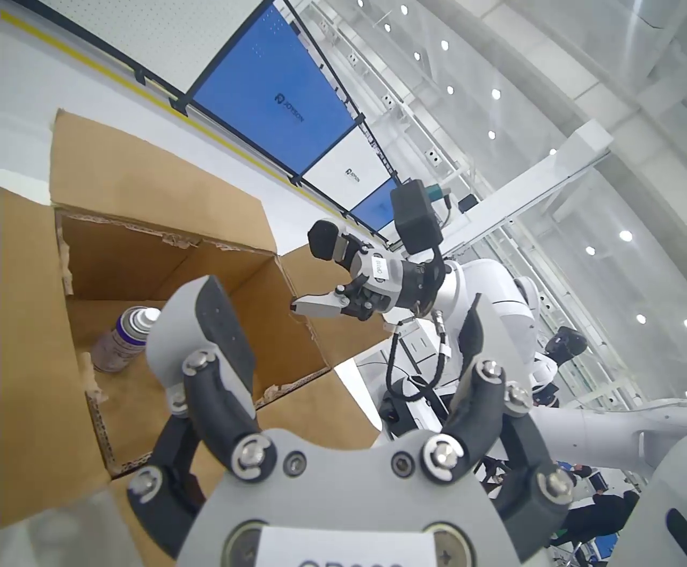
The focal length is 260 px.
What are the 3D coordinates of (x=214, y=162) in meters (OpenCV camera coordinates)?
(-1.066, -0.951, 1.967)

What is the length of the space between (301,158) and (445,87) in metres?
4.915

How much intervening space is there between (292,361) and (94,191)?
1.118ft

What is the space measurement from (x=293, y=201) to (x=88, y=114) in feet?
6.233

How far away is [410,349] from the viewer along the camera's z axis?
10.134 feet

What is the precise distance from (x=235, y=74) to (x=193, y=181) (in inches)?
91.38

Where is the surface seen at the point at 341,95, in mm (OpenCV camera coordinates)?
(-86, -1901, 2522)

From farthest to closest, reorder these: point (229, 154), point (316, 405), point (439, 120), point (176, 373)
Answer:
point (439, 120), point (229, 154), point (316, 405), point (176, 373)

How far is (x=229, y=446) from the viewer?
2.49 inches

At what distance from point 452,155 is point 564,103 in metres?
2.488

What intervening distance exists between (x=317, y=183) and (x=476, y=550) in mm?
3769

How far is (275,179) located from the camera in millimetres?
2845

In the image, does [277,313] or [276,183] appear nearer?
[277,313]

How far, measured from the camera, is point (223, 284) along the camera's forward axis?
0.461 metres

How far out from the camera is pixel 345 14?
559.4 cm

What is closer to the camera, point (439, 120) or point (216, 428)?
point (216, 428)

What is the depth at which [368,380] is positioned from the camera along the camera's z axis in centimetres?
204.1

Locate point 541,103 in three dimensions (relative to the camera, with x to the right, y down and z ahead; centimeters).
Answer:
(323.4, -304.9, 406.4)

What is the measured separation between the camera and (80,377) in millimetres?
173

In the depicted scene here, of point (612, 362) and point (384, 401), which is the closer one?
point (384, 401)

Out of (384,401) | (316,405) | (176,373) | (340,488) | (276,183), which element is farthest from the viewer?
(276,183)

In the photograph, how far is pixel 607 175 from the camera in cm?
384.3

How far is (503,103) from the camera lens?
4719 mm
